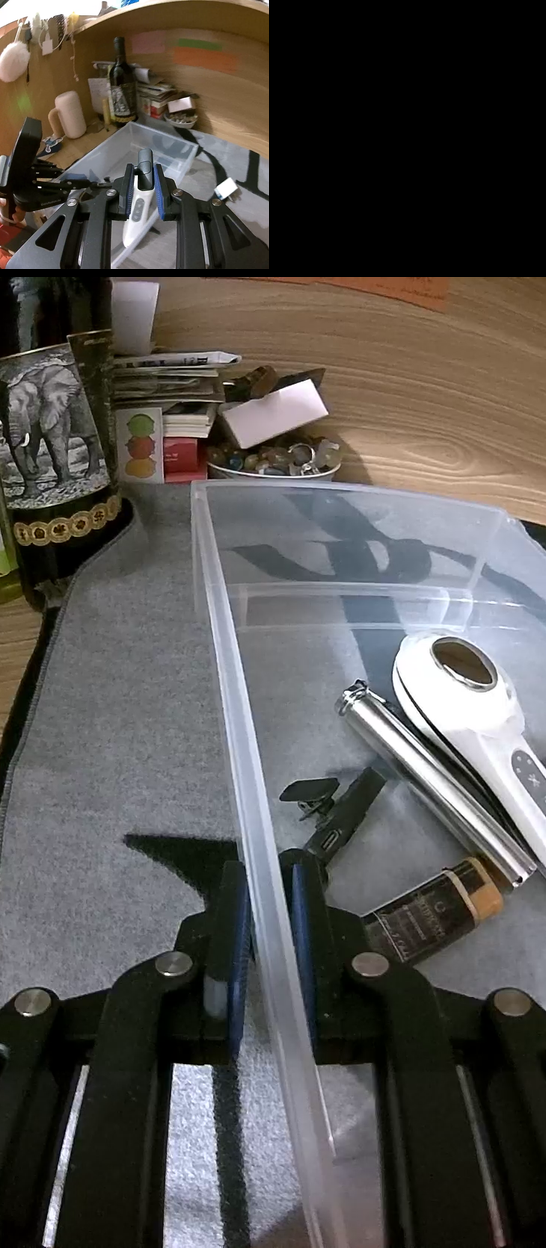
| straight-line distance the white charger plug at (226,188) to the spot at pixel (160,113) (m) | 0.286 |
| camera-to-white charger plug at (226,188) distance (m) | 0.177 |
| the spot at pixel (166,151) distance to camera (m) | 0.271 |
| nearer to lens (the spot at pixel (246,101) / the spot at pixel (61,133)) | spot at pixel (246,101) |
